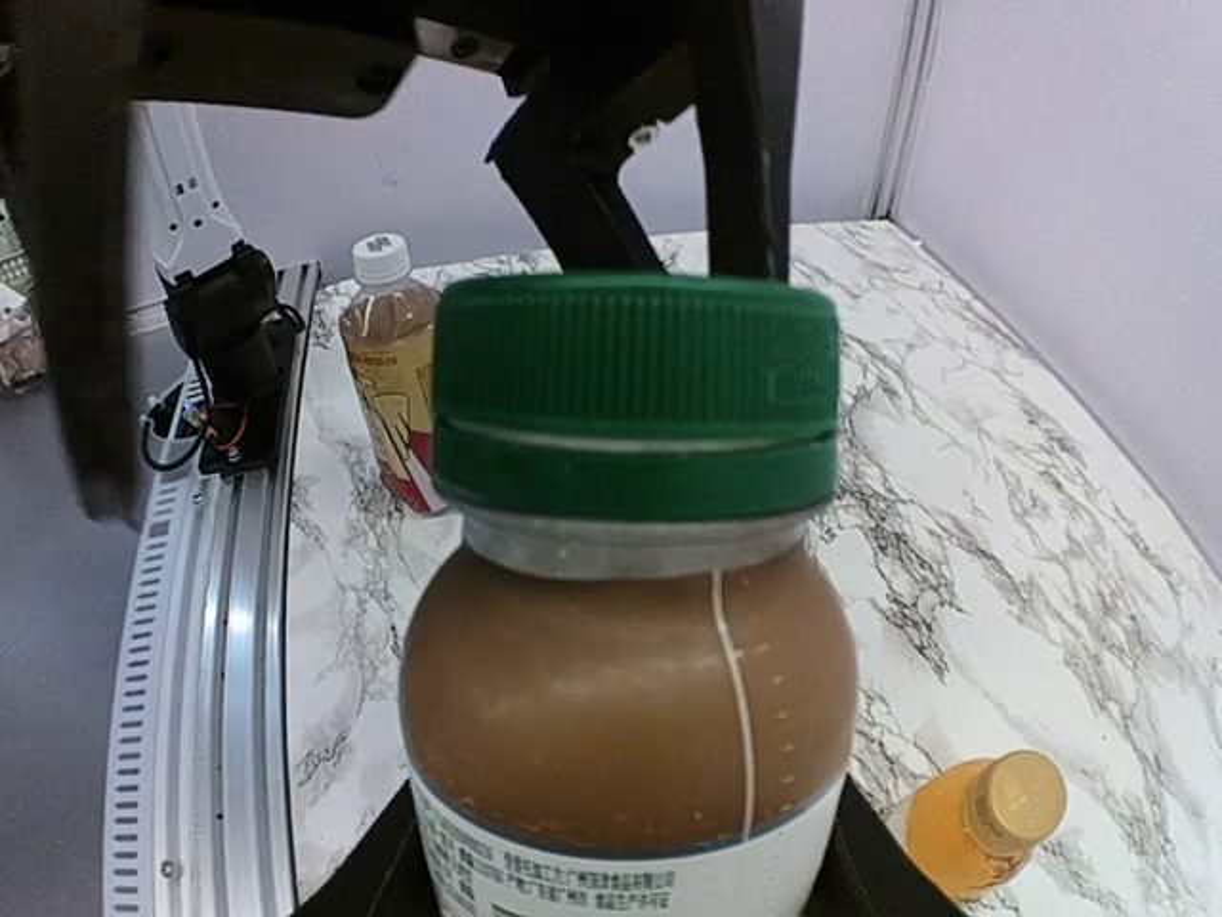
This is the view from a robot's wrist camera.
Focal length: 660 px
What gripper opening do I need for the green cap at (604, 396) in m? 0.018 metres.
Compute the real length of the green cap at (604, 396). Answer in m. 0.036 metres.
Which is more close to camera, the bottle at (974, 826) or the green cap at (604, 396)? The green cap.
